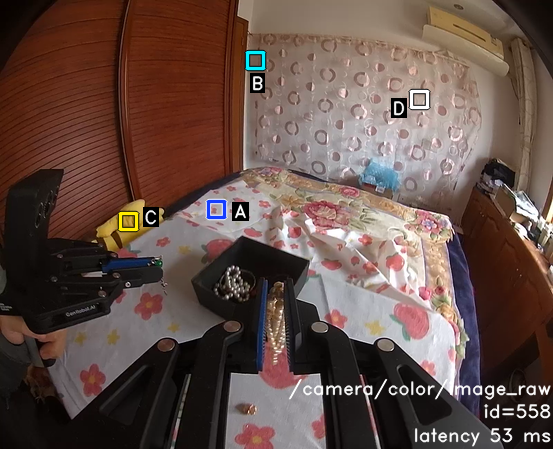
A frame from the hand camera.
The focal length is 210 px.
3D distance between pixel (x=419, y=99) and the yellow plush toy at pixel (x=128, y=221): 7.1ft.
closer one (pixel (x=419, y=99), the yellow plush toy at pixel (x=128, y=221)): The yellow plush toy at pixel (x=128, y=221).
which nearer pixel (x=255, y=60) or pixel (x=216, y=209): Pixel (x=216, y=209).
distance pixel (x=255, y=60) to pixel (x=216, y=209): 6.1ft.
